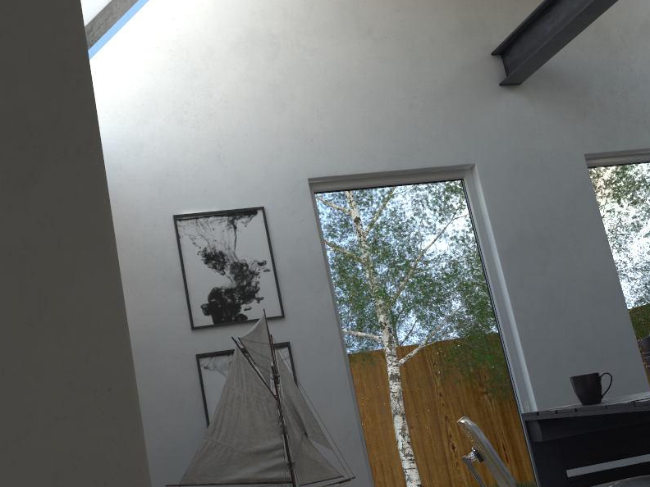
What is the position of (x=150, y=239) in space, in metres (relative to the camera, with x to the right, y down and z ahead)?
(-0.85, -0.02, 3.45)

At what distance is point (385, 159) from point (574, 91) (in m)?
1.31

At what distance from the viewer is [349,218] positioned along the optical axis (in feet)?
12.9

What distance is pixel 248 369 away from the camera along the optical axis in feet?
9.70

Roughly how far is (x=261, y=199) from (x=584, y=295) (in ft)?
6.06

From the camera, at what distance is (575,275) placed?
13.6 feet

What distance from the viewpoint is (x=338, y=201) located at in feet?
12.9

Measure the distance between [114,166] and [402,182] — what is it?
1560 millimetres

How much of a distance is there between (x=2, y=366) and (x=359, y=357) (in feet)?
8.06

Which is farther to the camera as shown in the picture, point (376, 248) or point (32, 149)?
point (376, 248)

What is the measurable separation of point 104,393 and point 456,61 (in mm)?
3367

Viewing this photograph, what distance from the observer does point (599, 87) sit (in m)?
4.58

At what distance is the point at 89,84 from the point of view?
168cm

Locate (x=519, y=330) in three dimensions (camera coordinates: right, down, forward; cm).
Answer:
(100, 47, 394)

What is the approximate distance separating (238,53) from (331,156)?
2.43 ft

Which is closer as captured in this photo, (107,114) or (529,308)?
(107,114)

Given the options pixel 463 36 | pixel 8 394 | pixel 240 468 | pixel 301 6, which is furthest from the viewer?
pixel 463 36

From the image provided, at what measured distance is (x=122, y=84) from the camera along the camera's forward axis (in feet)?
11.9

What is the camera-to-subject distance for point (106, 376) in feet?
4.93

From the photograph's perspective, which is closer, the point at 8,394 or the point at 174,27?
the point at 8,394

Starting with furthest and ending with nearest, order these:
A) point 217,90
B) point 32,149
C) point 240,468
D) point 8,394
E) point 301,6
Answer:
point 301,6 → point 217,90 → point 240,468 → point 32,149 → point 8,394

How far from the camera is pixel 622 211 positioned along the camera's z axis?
4468mm

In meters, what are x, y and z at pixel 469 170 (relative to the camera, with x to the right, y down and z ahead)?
(0.80, -0.40, 4.20)
